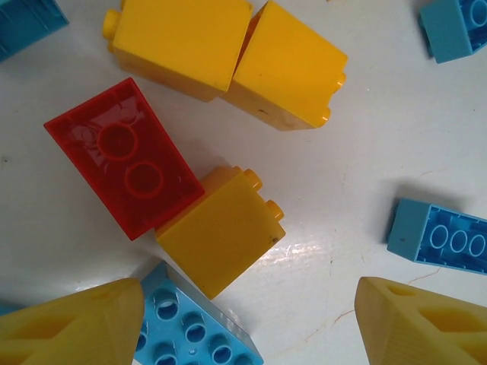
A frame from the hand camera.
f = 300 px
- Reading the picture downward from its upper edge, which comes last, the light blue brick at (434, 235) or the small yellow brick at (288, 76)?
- the light blue brick
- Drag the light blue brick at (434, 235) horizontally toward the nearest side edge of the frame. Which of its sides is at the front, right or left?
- right
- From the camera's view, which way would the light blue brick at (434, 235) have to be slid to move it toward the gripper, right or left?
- left
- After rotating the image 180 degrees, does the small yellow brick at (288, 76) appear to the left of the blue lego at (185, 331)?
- yes
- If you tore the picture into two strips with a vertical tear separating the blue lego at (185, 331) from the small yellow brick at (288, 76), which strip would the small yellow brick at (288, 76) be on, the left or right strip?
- right
